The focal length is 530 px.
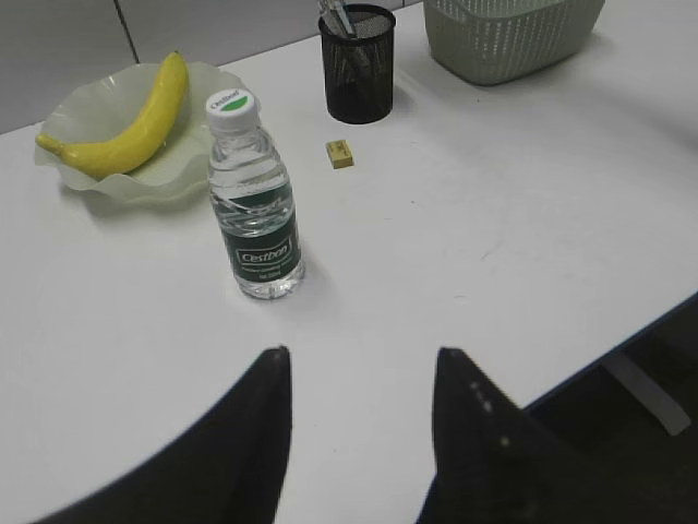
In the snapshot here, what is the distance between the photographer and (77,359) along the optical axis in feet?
1.35

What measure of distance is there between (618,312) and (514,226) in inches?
4.45

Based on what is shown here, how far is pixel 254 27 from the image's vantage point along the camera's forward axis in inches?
27.77

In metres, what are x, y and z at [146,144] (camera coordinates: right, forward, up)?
(-0.209, 0.555, 0.100)

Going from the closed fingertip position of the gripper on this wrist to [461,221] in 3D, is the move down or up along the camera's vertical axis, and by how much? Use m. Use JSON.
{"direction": "up", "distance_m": 0.054}

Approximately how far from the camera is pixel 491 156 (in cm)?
55.4

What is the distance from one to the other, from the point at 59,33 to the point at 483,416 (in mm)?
664

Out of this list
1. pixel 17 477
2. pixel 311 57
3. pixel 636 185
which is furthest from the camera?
pixel 311 57

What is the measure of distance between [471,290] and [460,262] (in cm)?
3.1

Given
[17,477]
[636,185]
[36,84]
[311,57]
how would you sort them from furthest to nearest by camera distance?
[311,57] > [36,84] > [636,185] > [17,477]

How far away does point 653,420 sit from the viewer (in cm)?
108.3

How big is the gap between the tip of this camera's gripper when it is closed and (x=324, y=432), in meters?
0.26

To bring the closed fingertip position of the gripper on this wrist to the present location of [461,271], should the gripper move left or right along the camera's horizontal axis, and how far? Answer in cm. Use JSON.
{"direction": "right", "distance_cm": 9.2}

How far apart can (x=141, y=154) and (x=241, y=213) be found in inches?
9.43

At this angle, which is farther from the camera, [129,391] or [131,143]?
[131,143]

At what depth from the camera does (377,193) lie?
52.5cm

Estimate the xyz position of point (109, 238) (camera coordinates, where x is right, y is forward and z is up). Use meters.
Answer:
(-0.221, 0.498, 0.003)

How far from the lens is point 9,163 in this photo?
0.59 meters

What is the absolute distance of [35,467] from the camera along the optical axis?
0.35 metres

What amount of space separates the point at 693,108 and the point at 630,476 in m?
0.74

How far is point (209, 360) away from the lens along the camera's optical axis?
40.4cm

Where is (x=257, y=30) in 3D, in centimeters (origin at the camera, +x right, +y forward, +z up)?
(-12.0, 71.0, 27.9)

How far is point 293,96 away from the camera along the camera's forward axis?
653 millimetres

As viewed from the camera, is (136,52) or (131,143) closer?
(131,143)

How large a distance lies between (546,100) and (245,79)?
0.37 metres

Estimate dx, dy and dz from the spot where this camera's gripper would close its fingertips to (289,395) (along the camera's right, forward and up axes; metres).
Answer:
(-0.015, -0.005, 0.002)

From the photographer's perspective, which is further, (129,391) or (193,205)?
(193,205)
